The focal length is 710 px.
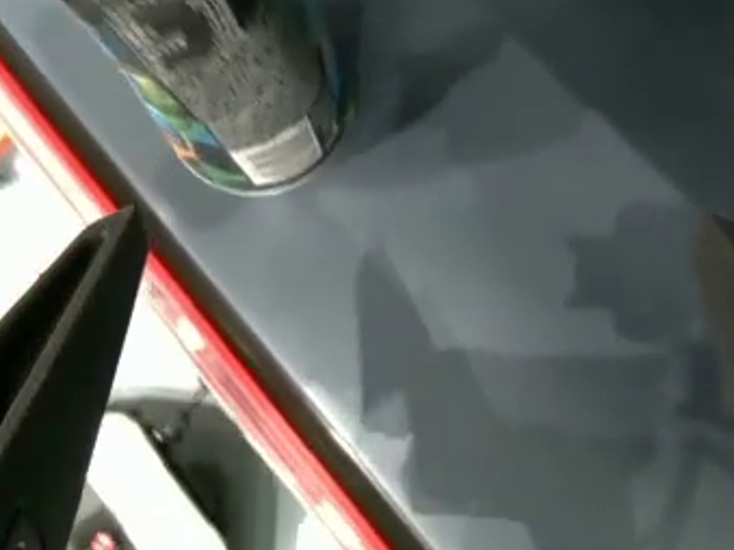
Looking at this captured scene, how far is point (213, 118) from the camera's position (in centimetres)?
17.2

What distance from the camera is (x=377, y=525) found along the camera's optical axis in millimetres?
231

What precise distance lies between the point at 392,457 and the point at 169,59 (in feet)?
0.49

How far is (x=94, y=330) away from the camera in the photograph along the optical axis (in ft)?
0.33

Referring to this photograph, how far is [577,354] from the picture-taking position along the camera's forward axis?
23.6 cm

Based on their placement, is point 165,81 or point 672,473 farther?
point 672,473

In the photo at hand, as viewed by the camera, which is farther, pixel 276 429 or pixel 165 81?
pixel 276 429

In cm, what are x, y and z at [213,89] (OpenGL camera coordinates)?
(-3.4, 4.1, -15.5)

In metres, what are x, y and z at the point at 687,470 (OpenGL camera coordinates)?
(0.102, -0.063, -0.225)

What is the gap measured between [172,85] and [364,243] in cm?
11.2

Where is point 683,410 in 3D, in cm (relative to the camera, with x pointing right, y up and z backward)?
(10.3, -4.4, -22.9)

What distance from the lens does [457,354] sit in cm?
23.9

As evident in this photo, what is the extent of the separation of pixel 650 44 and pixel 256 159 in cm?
15.5

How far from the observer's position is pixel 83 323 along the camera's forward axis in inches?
3.79

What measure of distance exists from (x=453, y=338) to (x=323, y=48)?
105mm

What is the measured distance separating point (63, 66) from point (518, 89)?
17.3 cm

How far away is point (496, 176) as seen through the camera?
9.89 inches

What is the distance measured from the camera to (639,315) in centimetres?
23.7

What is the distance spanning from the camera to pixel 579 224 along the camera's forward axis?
0.804ft

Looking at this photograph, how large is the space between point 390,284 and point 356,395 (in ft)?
0.13
